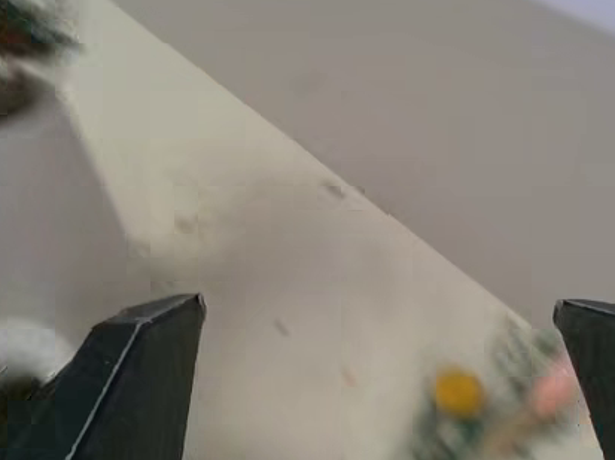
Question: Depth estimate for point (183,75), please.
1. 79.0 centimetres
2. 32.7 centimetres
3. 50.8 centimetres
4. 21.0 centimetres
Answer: 3. 50.8 centimetres

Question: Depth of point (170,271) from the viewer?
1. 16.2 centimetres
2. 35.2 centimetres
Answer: 2. 35.2 centimetres

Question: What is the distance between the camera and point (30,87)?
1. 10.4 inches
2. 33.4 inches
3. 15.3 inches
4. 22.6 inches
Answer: 1. 10.4 inches

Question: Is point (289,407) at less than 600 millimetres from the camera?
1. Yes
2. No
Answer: 1. Yes

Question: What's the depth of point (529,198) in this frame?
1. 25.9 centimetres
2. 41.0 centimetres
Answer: 2. 41.0 centimetres

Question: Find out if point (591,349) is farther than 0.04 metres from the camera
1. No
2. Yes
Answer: 2. Yes

